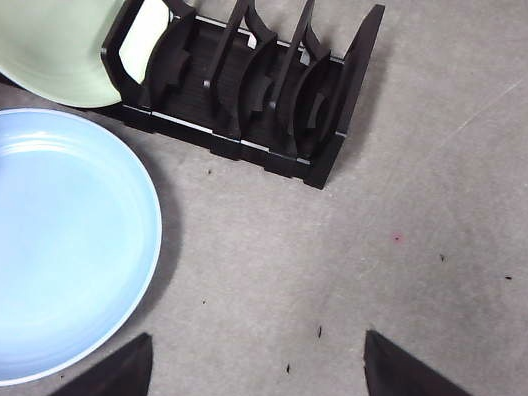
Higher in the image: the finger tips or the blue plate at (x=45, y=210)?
The blue plate at (x=45, y=210) is higher in the image.
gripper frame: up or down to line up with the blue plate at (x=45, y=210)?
Go down.
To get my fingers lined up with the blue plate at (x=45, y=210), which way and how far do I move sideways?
Probably 0.159 m to the left.
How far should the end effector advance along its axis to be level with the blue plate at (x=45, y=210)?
Roughly 0.221 m ahead of the tips.
